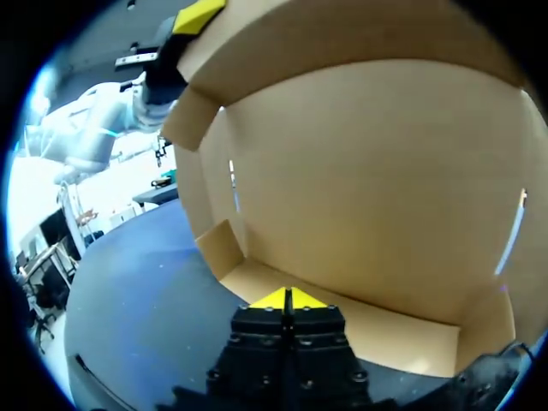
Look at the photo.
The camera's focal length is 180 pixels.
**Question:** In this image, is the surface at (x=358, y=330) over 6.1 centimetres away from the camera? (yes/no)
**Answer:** yes

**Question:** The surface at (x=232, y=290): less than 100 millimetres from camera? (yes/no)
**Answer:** no

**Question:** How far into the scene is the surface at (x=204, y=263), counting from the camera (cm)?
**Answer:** 17.7 centimetres.

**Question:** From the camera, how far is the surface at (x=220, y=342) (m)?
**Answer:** Estimated at 0.087 metres.

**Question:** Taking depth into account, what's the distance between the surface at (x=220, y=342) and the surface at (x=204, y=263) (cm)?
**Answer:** Best guess: 10.6 centimetres.

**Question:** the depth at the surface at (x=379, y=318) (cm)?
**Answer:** It's 9.0 centimetres away.

